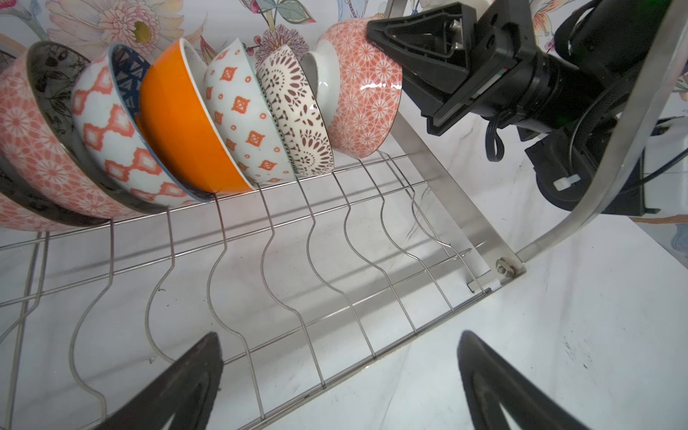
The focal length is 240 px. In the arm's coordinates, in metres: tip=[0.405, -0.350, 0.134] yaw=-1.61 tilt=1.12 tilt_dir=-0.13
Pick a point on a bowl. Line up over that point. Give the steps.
Bowl: at (365, 104)
Spot straight below the gripper: (313, 373)
Error right in the picture ≈ 0.019 m
Error up in the picture ≈ 0.155 m
Picture right, in the arm's axes = (cos(yaw), sin(yaw)) = (cos(-1.61), sin(-1.61)) = (-0.039, -0.999)
Picture up, in the arm's axes = (-sin(yaw), cos(yaw)) = (0.999, -0.039)
Move = error right × picture right + error up × picture up = 0.019 × (-0.039, -0.999) + 0.155 × (0.999, -0.039) = (0.154, -0.025) m
New position = tip + move = (0.405, -0.350) + (0.154, -0.025) = (0.559, -0.375) m
Length of the move = √(0.154² + (-0.025)²) = 0.156 m
Already lined up (within 0.02 m)? 0.156 ≥ 0.02, so no
